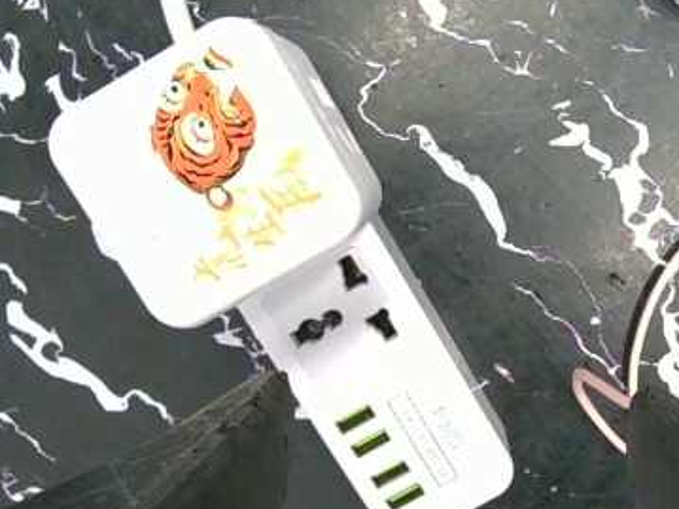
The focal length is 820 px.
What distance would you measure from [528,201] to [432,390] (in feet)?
0.238

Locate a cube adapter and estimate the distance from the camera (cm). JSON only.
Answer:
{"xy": [222, 169], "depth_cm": 18.9}

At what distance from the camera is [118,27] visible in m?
0.278

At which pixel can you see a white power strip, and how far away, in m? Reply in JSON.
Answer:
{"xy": [411, 405], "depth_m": 0.257}

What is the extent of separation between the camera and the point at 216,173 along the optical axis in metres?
0.189

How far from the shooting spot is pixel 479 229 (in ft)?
0.907

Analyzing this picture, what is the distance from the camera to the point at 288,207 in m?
0.189

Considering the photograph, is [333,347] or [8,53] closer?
[333,347]

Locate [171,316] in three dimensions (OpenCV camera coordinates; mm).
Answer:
(-38, 15, 196)

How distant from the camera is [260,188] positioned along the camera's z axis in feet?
0.620

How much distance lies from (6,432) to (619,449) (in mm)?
218

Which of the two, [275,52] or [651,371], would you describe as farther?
[651,371]

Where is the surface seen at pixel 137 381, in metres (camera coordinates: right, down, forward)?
(-0.069, 0.045, 0.297)

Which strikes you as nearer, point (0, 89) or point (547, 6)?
point (547, 6)

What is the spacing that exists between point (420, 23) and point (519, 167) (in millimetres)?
56

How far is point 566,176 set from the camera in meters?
0.270

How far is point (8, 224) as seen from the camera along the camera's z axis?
292mm

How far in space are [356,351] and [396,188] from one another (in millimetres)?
58

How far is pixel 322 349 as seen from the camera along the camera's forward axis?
10.14 inches
